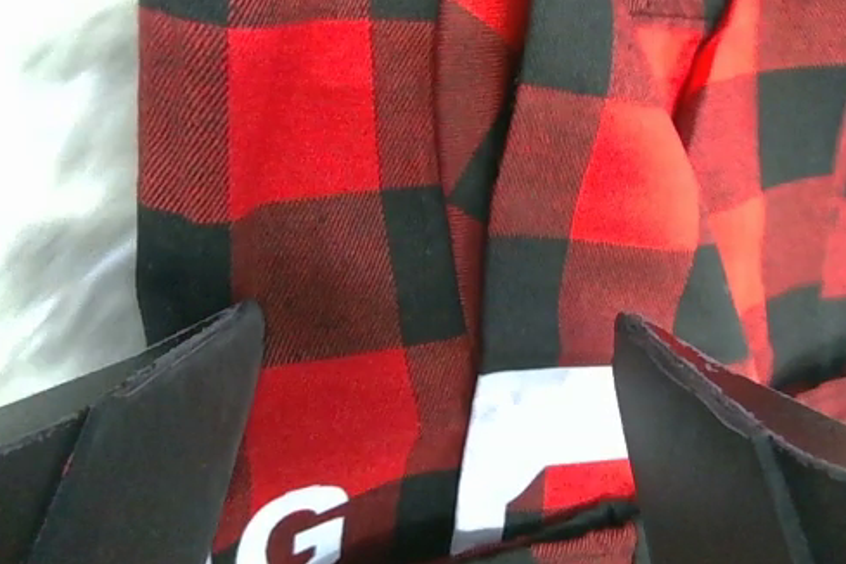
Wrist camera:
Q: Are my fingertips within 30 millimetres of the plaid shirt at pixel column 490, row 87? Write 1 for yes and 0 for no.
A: 0
